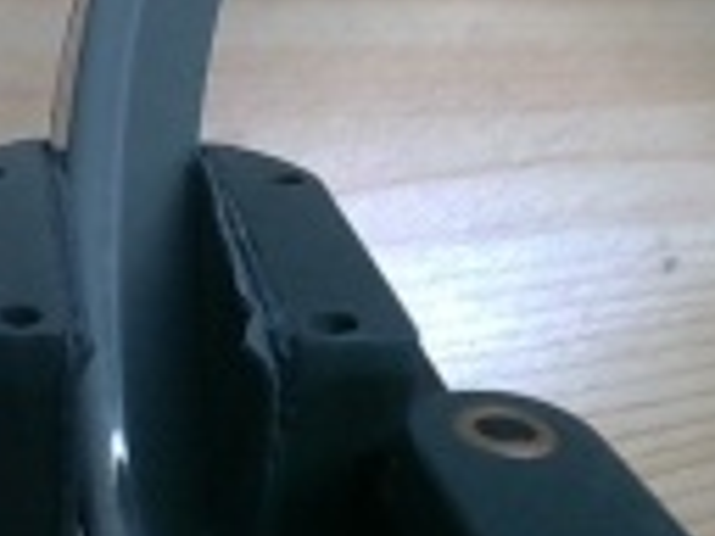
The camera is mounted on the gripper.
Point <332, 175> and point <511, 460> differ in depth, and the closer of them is point <511, 460>.
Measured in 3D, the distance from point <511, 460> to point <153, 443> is 2.9cm.
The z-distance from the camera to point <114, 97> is 10.2cm.
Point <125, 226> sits 9.9cm from the camera.
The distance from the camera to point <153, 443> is 9.3cm.
